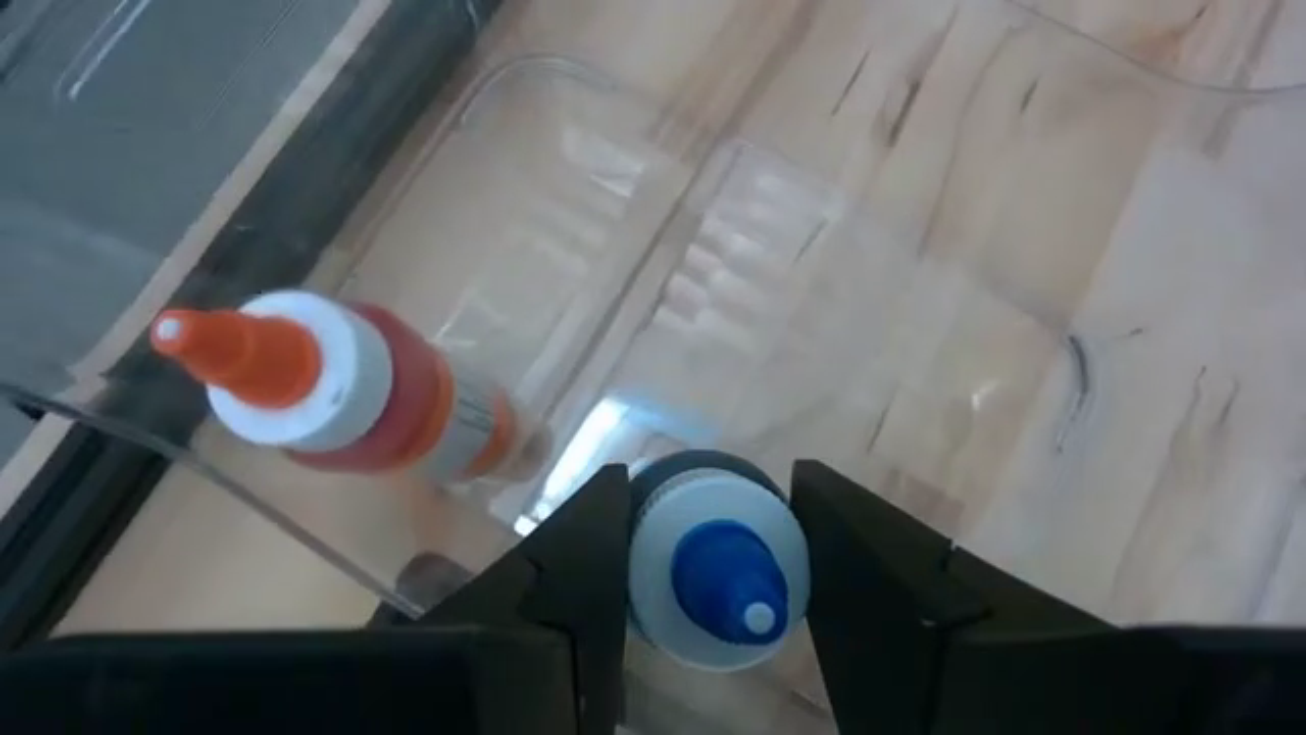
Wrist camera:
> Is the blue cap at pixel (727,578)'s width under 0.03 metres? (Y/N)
Y
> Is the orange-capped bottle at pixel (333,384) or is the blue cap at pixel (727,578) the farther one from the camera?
the orange-capped bottle
